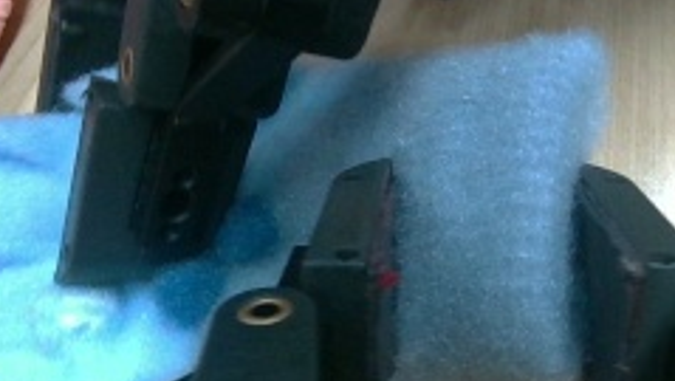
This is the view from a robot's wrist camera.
estimated depth of the spot at pixel column 504, row 325: 0.076 m
the spot at pixel column 66, row 128 distance from viewpoint: 0.126 m
foreground pick, the spot at pixel column 57, row 57 vs the spot at pixel column 602, row 184: the spot at pixel column 602, row 184
viewer distance to the spot at pixel column 199, row 272: 0.101 m
straight-line distance the spot at pixel column 57, row 57 to the spot at pixel column 66, row 128: 0.013 m
shallower of the spot at pixel column 580, row 331 and the spot at pixel column 142, row 286: the spot at pixel column 580, row 331
Distance (the spot at pixel column 580, row 331, the spot at pixel column 199, row 272): 0.059 m
